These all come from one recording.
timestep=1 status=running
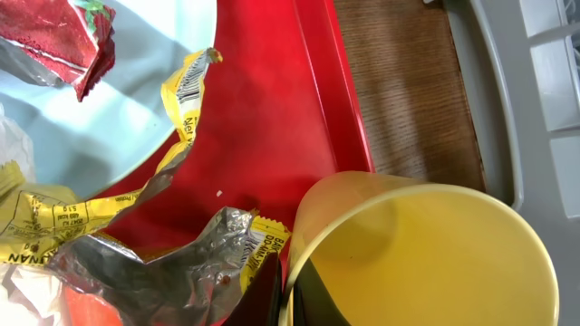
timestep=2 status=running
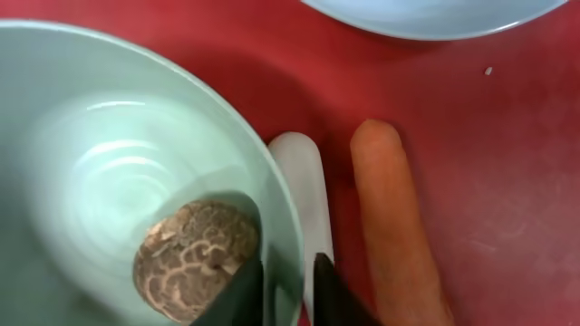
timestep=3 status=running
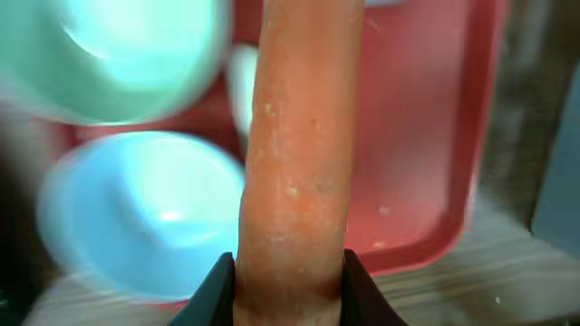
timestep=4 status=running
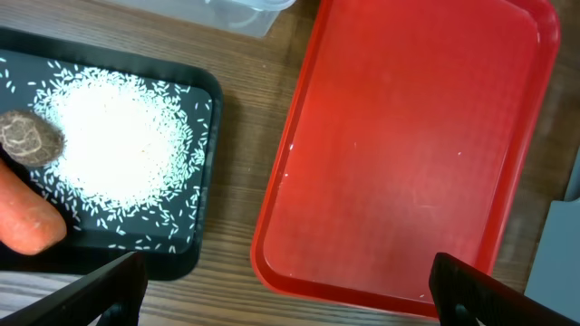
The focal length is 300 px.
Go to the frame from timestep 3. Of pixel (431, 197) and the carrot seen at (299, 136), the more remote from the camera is pixel (431, 197).
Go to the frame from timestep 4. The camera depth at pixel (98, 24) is 26.4 cm.
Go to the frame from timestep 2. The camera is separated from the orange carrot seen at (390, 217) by 11.3 cm.
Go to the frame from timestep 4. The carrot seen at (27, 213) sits 23.2 cm from the camera.
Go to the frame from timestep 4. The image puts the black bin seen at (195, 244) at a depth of 28.2 cm.
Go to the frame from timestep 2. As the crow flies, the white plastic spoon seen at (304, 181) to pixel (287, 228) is 2.3 cm.
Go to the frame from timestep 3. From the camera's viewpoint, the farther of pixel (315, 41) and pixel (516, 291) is pixel (516, 291).
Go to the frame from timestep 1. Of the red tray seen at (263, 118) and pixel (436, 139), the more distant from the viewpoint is pixel (436, 139).
